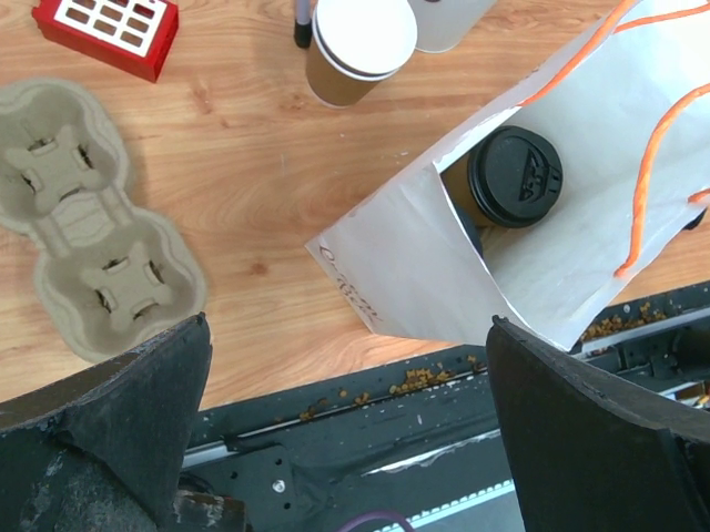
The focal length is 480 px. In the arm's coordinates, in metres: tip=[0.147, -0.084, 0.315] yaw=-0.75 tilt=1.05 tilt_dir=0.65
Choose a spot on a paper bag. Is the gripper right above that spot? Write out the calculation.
Paper bag: pixel (427, 293)
Where the gripper would land: (249, 332)
Offset right in the image ≈ 0.089 m
Offset up in the image ≈ 0.024 m
Image right, in the arm's axes = (cos(yaw), sin(yaw)) = (cos(-0.75), sin(-0.75)) = (0.732, -0.682)
Image up, in the arm's axes = (-sin(yaw), cos(yaw)) = (0.682, 0.732)
Move = offset right · image right + offset up · image up = 0.089 · (0.732, -0.682) + 0.024 · (0.682, 0.732) = (0.082, -0.043) m
Goal = tip + move = (0.147, -0.084) + (0.082, -0.043) = (0.229, -0.127) m
Distance to move = √(0.082² + (-0.043)²) = 0.093 m
Lined up (within 0.02 m)? 0.093 ≥ 0.02, so no
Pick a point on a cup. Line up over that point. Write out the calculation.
Cup: pixel (365, 32)
Where the gripper would land: (249, 332)
Offset right in the image ≈ 0.074 m
Offset up in the image ≈ 0.246 m
Image right, in the arm's axes = (cos(yaw), sin(yaw)) = (cos(-0.75), sin(-0.75)) = (0.732, -0.682)
Image up, in the arm's axes = (-sin(yaw), cos(yaw)) = (0.682, 0.732)
Move = offset right · image right + offset up · image up = 0.074 · (0.732, -0.682) + 0.246 · (0.682, 0.732) = (0.222, 0.130) m
Goal = tip + move = (0.147, -0.084) + (0.222, 0.130) = (0.369, 0.046) m
Distance to move = √(0.222² + 0.130²) = 0.257 m
Lined up already (within 0.02 m)? 0.257 ≥ 0.02, so no
